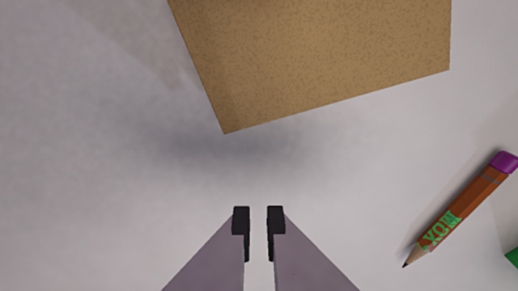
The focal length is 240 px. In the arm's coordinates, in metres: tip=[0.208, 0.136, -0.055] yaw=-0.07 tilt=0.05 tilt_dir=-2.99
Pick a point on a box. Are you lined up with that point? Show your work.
Box: at (307, 51)
Where the gripper would land: (260, 166)
Gap right in the image ≈ 0.018 m
Gap up in the image ≈ 0.064 m
Image right, in the arm's axes = (cos(yaw), sin(yaw)) = (cos(-0.07), sin(-0.07)) = (0.998, -0.070)
Image up, in the arm's axes = (-sin(yaw), cos(yaw)) = (0.070, 0.998)
Move = gap right × image right + gap up × image up = 0.018 × (0.998, -0.070) + 0.064 × (0.070, 0.998) = (0.022, 0.063) m
New position = tip + move = (0.208, 0.136) + (0.022, 0.063) = (0.230, 0.199) m
Length of the move = √(0.022² + 0.063²) = 0.067 m
Lined up (within 0.02 m)? 0.067 ≥ 0.02, so no
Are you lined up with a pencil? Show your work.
Pencil: at (464, 204)
Where the gripper would land: (260, 166)
Gap right in the image ≈ 0.115 m
Gap up in the image ≈ -0.018 m
Image right, in the arm's axes = (cos(yaw), sin(yaw)) = (cos(-0.07), sin(-0.07)) = (0.998, -0.070)
Image up, in the arm's axes = (-sin(yaw), cos(yaw)) = (0.070, 0.998)
Move = gap right × image right + gap up × image up = 0.115 × (0.998, -0.070) + (-0.018) × (0.070, 0.998) = (0.114, -0.026) m
New position = tip + move = (0.208, 0.136) + (0.114, -0.026) = (0.322, 0.110) m
Length of the move = √(0.114² + (-0.026)²) = 0.117 m
Lined up (within 0.02 m)? 0.117 ≥ 0.02, so no
